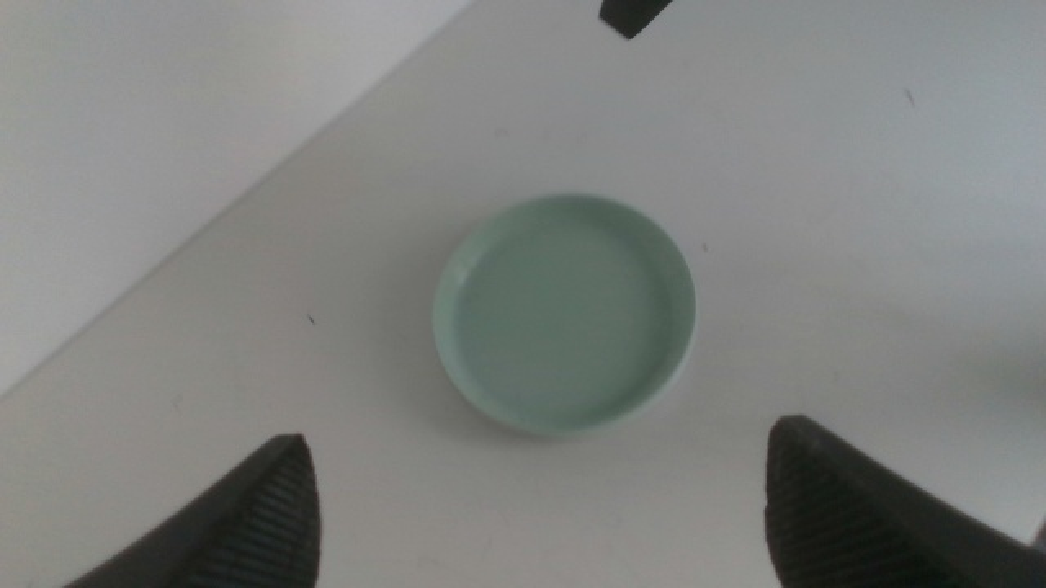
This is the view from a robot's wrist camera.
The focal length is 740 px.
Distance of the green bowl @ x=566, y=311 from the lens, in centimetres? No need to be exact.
55 cm.
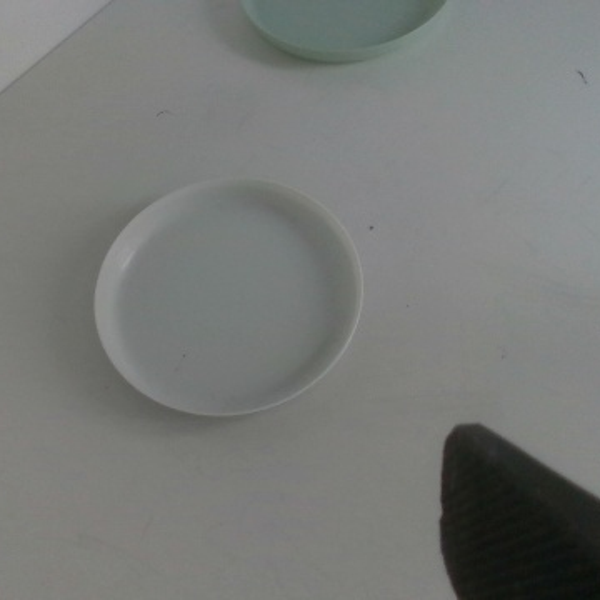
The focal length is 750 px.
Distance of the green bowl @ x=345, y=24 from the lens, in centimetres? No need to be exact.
68 cm.
